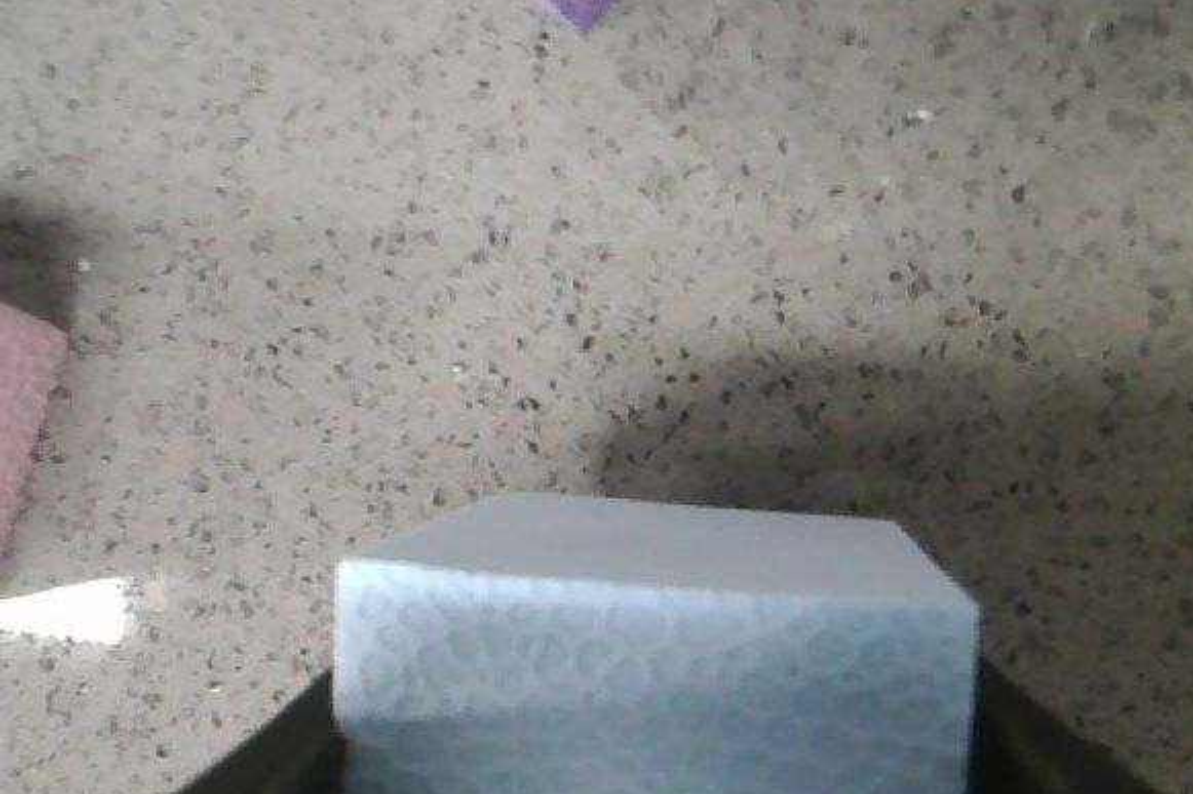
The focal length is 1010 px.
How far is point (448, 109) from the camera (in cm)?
18.0
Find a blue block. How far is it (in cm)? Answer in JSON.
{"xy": [641, 725], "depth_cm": 9.3}
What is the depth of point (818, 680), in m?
0.09
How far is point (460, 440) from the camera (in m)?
0.18
